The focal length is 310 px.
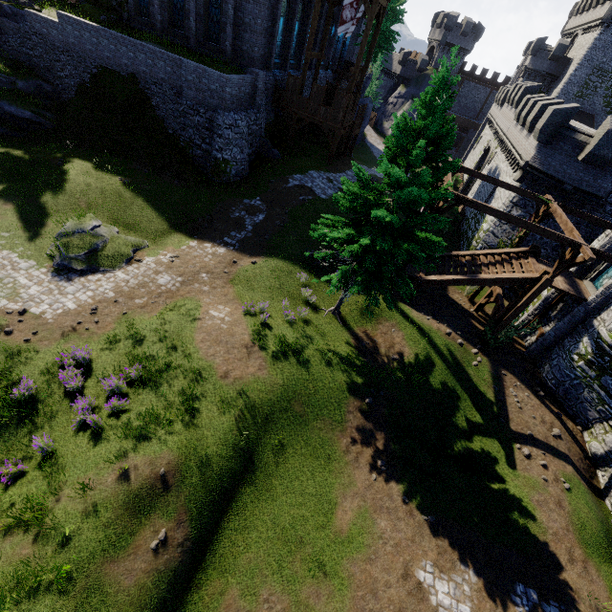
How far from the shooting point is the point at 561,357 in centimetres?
1628

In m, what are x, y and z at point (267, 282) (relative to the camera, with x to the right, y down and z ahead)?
(-2.18, -1.32, 17.20)

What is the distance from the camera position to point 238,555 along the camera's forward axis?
907cm

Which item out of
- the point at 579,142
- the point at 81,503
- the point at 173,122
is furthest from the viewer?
the point at 173,122

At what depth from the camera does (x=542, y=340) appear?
57.2ft

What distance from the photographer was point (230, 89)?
19.7m

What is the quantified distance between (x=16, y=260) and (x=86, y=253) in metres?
3.01

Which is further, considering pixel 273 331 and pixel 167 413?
pixel 273 331

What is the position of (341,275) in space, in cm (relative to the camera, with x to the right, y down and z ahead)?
(139, -117, 1184)

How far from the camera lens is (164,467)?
9055 millimetres

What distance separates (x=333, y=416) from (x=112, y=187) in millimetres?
19620

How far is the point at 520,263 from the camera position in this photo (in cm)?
1738

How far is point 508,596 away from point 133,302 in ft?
59.5

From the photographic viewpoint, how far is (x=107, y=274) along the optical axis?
15.6 m

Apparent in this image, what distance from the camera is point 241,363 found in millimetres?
12664

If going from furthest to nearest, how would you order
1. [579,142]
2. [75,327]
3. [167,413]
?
1. [579,142]
2. [75,327]
3. [167,413]

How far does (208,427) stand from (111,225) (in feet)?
44.4

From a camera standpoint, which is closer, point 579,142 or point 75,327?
point 75,327

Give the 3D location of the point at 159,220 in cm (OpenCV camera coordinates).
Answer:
(-921, -537, 1920)

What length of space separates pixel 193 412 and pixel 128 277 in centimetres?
893

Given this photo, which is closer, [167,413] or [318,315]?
[167,413]

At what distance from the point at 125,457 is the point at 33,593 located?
3003 mm

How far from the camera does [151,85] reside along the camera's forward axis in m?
21.2
